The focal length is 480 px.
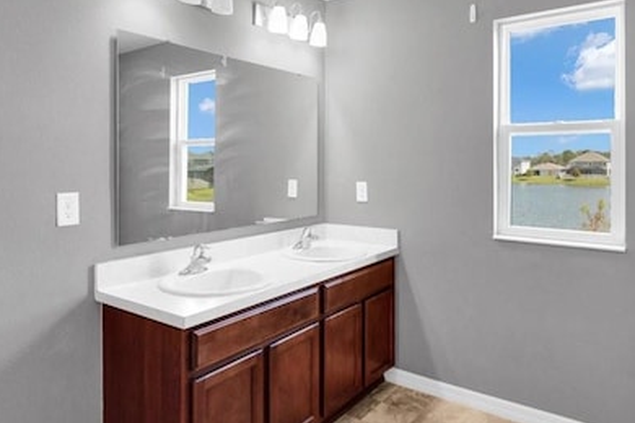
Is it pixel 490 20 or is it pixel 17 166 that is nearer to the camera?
pixel 17 166

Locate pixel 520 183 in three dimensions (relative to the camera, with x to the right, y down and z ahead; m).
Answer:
(1.11, -0.16, 2.59)

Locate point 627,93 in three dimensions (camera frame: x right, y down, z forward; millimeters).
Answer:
(1448, -553, 2160)

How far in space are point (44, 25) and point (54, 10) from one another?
7cm

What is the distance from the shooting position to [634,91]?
214 cm

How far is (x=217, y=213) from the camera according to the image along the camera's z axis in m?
2.45

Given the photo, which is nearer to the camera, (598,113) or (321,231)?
(598,113)

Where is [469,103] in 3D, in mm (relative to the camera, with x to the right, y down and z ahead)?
(850, -608, 2605)

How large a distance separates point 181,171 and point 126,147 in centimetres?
30

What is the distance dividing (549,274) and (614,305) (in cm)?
31

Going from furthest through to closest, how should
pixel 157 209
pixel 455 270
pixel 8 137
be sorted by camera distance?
pixel 455 270, pixel 157 209, pixel 8 137

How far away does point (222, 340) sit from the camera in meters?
1.83

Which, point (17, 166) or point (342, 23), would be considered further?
point (342, 23)

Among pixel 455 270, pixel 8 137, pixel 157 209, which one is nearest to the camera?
pixel 8 137

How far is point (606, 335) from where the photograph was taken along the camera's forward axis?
2.32m

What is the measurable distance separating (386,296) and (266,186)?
38.3 inches

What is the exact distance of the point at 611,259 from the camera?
2271mm

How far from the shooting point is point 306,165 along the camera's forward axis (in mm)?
3048

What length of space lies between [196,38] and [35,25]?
73 centimetres

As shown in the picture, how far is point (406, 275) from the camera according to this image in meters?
2.94

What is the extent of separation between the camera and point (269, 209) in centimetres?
278

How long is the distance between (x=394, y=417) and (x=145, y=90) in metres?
2.09

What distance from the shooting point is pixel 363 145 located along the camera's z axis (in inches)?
119
